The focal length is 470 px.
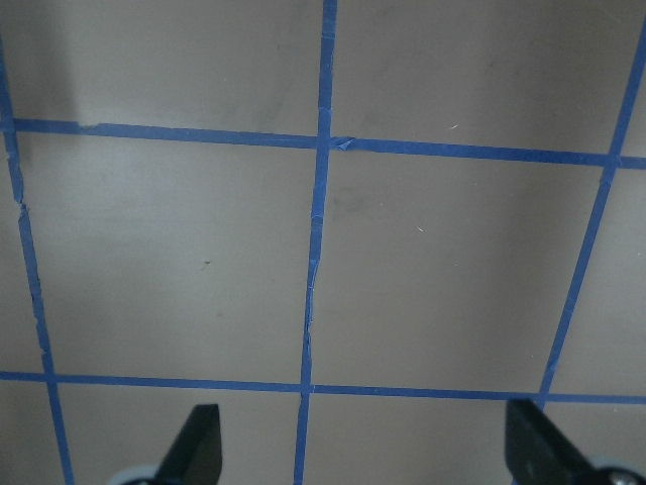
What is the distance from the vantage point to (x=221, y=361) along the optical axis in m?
0.442

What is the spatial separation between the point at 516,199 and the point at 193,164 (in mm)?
267

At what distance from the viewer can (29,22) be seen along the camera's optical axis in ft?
1.092

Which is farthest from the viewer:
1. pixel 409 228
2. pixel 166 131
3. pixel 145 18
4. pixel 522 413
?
pixel 409 228

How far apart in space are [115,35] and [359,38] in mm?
177

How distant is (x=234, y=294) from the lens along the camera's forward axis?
41.7 cm

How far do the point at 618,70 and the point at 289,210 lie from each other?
27.6 centimetres

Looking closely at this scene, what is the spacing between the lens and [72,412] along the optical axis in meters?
0.460

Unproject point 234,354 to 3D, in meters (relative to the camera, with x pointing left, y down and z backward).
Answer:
(0.084, 0.103, -0.440)

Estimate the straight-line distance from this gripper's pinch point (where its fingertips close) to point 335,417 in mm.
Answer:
331

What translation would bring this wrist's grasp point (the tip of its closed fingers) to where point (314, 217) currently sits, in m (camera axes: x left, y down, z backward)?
(0.021, -0.080, -0.232)

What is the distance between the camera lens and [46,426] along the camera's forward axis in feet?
1.525

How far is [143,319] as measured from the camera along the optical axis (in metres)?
0.423

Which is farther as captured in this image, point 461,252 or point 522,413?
point 461,252

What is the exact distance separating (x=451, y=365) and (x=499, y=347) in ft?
0.157

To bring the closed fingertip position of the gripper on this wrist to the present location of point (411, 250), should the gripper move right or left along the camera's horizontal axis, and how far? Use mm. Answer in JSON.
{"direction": "right", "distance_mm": 63}

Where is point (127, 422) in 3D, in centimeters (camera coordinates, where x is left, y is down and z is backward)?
(19.6, 17.8, -46.6)

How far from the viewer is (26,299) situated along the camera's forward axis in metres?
0.413

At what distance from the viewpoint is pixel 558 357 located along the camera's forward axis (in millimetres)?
451

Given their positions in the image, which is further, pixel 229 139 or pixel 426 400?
pixel 426 400

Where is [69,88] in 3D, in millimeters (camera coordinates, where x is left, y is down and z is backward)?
(191, -117, -350)

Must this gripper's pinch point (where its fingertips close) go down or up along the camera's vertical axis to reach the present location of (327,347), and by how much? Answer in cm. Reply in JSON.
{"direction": "down", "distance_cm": 3.8}

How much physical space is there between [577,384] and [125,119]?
47.9 centimetres

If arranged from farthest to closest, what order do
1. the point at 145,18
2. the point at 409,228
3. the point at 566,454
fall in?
the point at 409,228, the point at 145,18, the point at 566,454

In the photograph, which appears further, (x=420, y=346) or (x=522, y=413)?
(x=420, y=346)

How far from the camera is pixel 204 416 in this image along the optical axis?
0.135 meters

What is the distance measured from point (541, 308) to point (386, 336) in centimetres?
14.5
